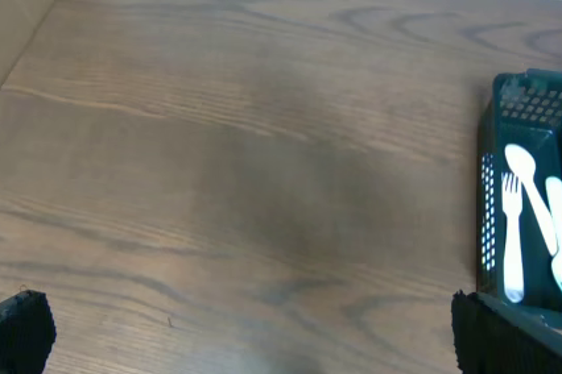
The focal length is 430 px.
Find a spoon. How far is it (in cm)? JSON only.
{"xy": [521, 161], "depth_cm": 54.7}
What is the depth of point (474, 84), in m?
0.625
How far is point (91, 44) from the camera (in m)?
0.720
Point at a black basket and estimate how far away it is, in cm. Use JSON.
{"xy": [548, 115], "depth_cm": 55.4}
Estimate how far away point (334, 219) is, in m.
0.543
